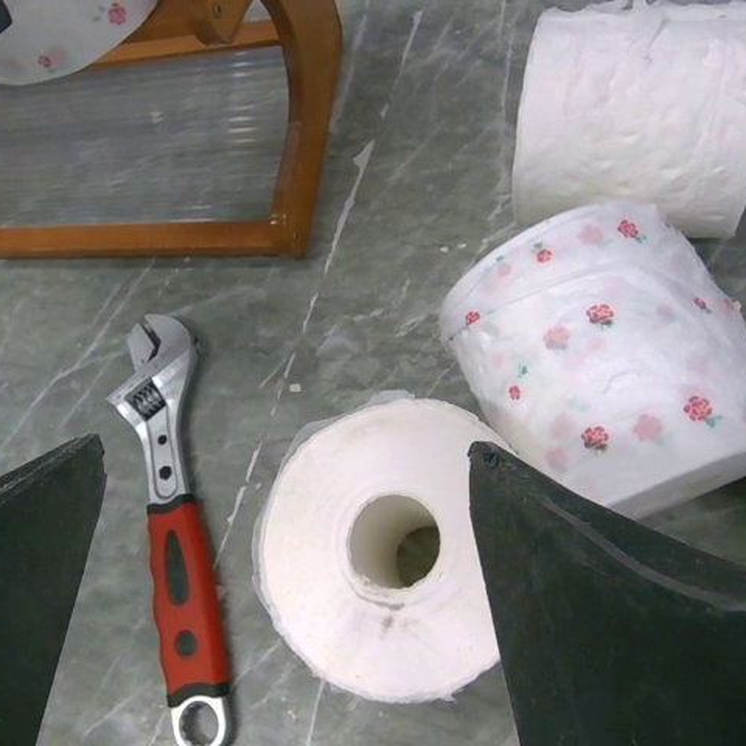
Which way, right or left, should the printed roll at <620, 379> be pushed, as seen from the camera, to bring it to the middle of the picture?
Options: left | right
Answer:
left
Trimming the image from the bottom edge upward, which of the plain white roll at <648, 78> or the printed roll at <620, 379> stays visible longer?
Options: the printed roll | the plain white roll
Answer:
the plain white roll
Scrolling through this picture from its lower end, which of the plain white roll at <648, 78> or the printed roll at <620, 379> do you come across first?
Options: the plain white roll | the printed roll
Answer:
the printed roll
Which side of the frame should the arm head for if it wants to touch the printed roll at <620, 379>: right or left?
Options: left | right
Answer:
right
